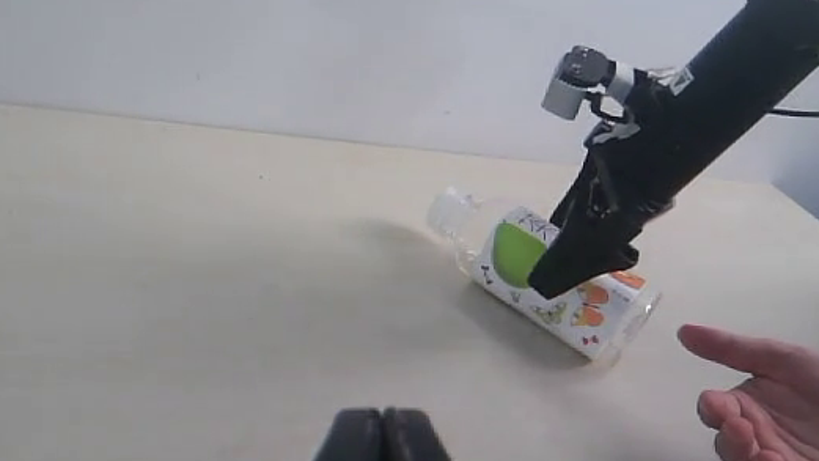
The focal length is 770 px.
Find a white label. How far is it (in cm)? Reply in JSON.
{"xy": [588, 313], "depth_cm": 54.7}
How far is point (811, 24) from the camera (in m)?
0.40
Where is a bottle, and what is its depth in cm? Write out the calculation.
Location: (500, 238)
Edge pixels: (437, 198), (637, 333)
Span in pixels = √((637 − 437)² + (333 − 198)²) = 241 px
Real span ≈ 19.0 cm
Distance = focal length × real span ÷ span in pixels = 770 × 19.0 ÷ 241 = 60.7 cm
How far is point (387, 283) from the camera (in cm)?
56.4
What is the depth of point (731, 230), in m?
0.86
